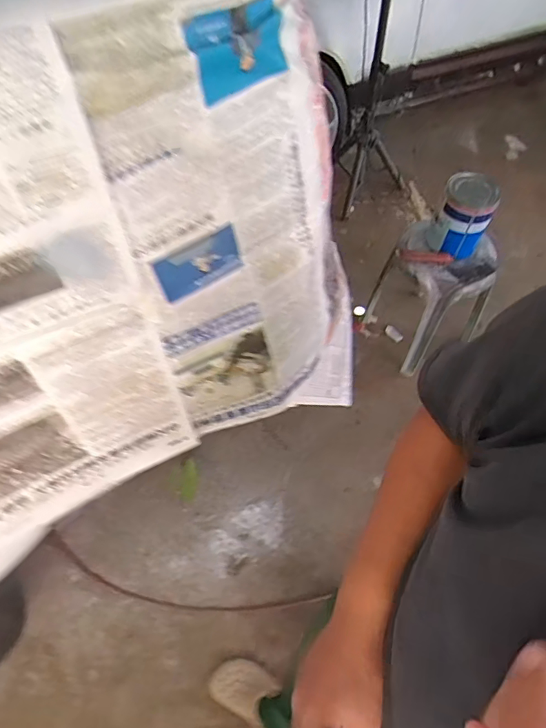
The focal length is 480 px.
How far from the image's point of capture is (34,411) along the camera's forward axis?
1.826 feet

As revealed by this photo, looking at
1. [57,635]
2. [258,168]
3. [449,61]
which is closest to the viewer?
[258,168]

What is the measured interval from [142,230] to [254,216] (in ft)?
0.419

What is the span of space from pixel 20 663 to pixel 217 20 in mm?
1573

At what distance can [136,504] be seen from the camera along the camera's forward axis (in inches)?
59.44

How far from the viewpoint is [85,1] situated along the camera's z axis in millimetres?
343

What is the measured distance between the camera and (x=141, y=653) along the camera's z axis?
134.3cm

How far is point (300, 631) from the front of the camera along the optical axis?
1.293 meters

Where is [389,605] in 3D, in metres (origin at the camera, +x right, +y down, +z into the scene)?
(0.104, 0.216, 0.425)

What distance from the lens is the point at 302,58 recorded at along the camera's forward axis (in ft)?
1.497

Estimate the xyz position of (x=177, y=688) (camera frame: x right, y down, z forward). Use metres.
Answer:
(-0.258, 0.876, 1.286)

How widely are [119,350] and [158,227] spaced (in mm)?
161

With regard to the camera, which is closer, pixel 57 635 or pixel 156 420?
pixel 156 420

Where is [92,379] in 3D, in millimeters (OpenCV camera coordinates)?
(-217, 19, 570)

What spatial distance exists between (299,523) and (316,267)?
3.658 feet

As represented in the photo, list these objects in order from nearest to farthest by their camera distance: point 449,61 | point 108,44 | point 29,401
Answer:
point 108,44 → point 29,401 → point 449,61

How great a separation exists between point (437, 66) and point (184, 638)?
8.599ft

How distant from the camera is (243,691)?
1.217m

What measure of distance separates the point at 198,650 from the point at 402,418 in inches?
40.04

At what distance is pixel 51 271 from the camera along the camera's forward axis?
449 millimetres

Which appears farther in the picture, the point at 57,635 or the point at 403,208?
the point at 403,208

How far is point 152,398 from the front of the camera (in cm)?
63.6

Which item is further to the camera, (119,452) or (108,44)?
(119,452)
